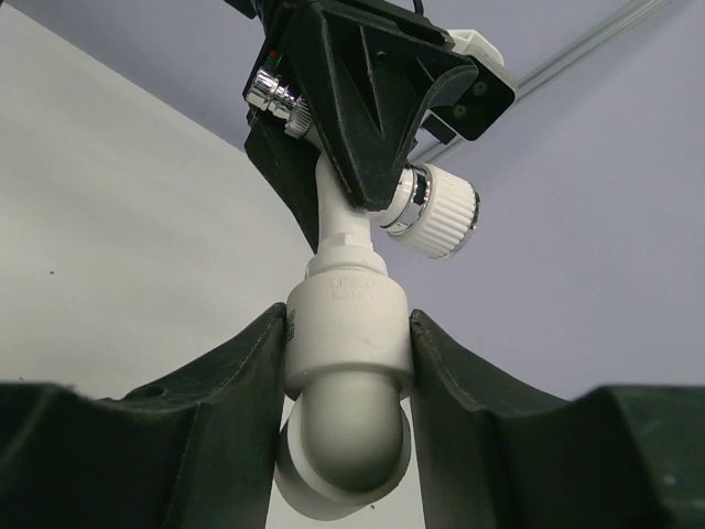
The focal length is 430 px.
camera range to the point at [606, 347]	0.623 metres.
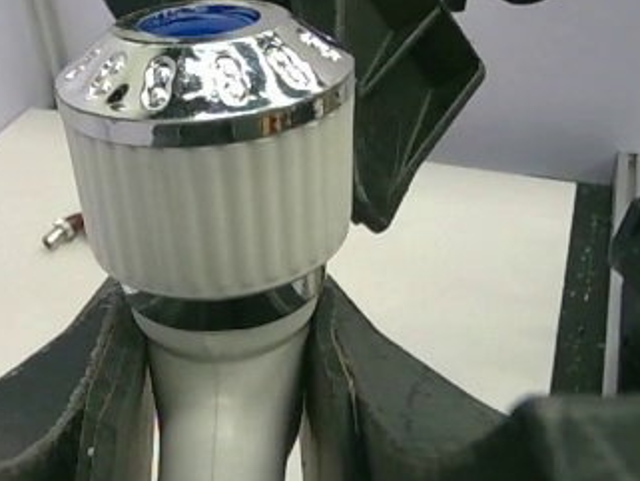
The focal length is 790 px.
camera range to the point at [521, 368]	0.645 metres.
